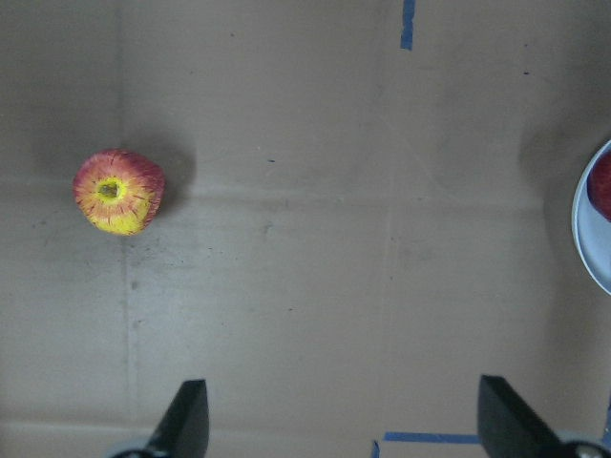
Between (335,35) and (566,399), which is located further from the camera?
(566,399)

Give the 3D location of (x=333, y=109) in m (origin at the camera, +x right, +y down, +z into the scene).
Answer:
(0.020, -0.106, 0.400)

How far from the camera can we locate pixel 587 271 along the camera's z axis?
426 mm

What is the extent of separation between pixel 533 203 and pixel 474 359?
16.2 cm

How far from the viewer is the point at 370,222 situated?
417mm

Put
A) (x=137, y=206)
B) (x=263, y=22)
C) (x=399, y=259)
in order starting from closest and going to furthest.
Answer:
(x=137, y=206), (x=263, y=22), (x=399, y=259)

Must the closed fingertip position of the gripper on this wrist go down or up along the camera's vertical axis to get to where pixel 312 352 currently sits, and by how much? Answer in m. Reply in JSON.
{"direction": "down", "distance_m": 0.065}

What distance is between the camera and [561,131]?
40.5 cm

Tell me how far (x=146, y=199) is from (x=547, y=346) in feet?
1.325

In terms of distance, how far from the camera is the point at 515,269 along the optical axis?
42.6 cm

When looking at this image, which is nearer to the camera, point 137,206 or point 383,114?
point 137,206

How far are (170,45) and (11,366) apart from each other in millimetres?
348

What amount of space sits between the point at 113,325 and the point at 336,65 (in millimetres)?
325

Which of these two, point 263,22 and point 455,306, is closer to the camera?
point 263,22

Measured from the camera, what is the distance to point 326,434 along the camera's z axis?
45.0 centimetres

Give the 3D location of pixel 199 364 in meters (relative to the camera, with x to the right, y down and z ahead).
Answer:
(-0.111, 0.136, 0.436)

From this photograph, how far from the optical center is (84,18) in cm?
38.4

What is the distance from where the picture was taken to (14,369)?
1.425 ft

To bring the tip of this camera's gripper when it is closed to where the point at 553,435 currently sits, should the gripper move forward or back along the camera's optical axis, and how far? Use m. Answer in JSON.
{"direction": "back", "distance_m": 0.050}

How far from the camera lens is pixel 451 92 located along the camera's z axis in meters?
0.398

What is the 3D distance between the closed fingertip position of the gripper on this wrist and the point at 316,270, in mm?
264

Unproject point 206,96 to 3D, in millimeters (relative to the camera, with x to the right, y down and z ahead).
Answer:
(-94, -116, 396)

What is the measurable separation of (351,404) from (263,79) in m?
0.326

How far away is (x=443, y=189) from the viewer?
41.2 cm

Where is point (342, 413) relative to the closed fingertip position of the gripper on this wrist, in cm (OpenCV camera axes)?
(2.0, 13.0, 28.7)

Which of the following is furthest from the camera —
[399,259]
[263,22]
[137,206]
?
[399,259]

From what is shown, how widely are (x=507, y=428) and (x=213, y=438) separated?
0.394 metres
